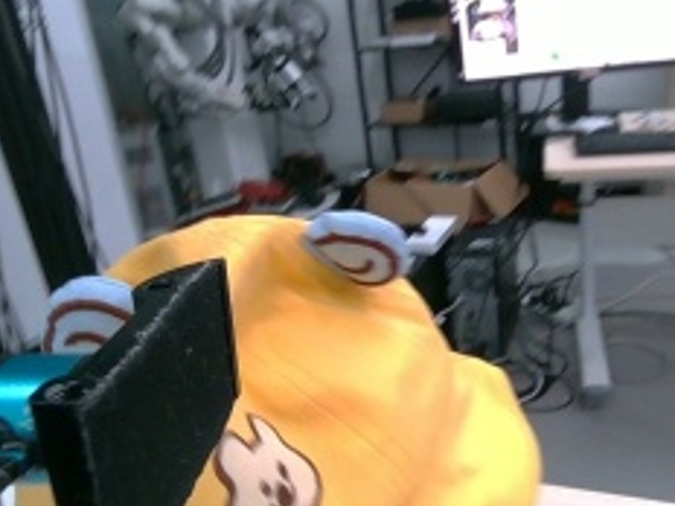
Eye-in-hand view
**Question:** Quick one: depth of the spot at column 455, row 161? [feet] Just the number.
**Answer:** 10.5

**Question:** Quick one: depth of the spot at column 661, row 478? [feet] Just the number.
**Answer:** 4.3

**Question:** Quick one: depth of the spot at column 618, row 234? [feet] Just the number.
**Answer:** 5.7

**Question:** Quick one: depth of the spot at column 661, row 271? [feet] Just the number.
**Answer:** 7.4

